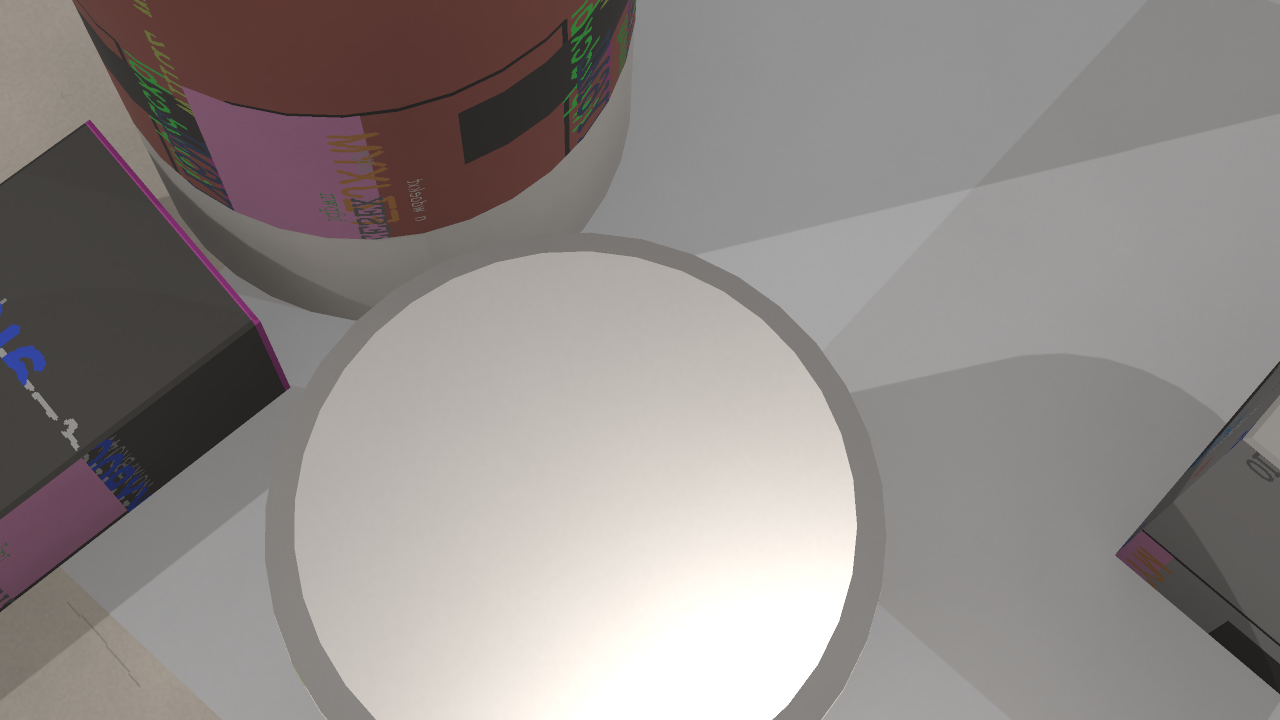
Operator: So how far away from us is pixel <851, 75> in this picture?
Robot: 383 millimetres
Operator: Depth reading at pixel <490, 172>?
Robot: 317 millimetres
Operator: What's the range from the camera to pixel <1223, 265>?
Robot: 373 millimetres
